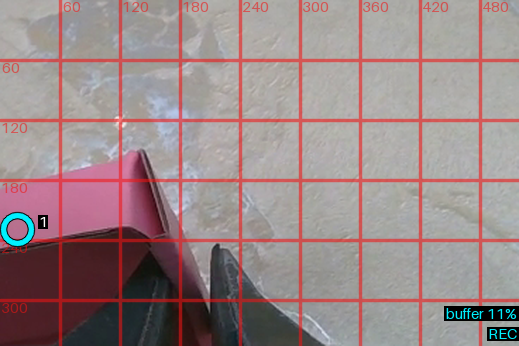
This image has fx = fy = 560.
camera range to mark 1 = 11.2 cm
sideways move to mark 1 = left: 3.5 cm
